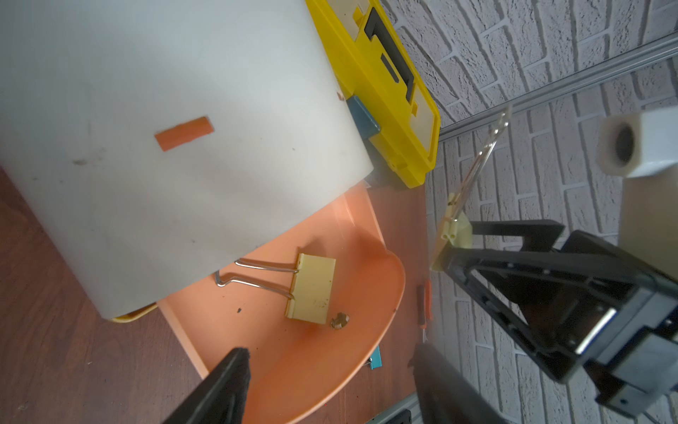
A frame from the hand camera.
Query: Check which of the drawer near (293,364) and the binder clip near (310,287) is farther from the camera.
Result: The binder clip
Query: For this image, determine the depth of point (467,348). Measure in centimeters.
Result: ~68.8 cm
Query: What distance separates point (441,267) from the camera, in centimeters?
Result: ~17.7 cm
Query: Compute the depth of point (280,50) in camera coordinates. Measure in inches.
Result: ~5.4 in
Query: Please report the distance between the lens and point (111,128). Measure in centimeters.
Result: ~10.0 cm
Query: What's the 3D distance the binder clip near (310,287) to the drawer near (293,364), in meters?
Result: ~0.054 m
